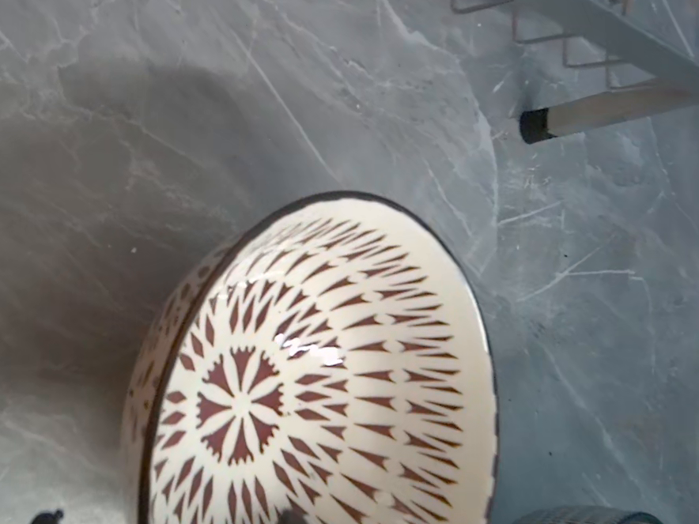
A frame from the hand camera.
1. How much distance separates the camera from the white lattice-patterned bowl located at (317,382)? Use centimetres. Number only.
18
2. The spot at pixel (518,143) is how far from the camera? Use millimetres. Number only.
319
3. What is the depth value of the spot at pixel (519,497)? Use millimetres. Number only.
313
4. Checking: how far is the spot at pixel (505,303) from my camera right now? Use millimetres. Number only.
306
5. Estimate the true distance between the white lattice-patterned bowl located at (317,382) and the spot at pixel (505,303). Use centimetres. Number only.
15
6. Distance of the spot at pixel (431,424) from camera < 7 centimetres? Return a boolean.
false
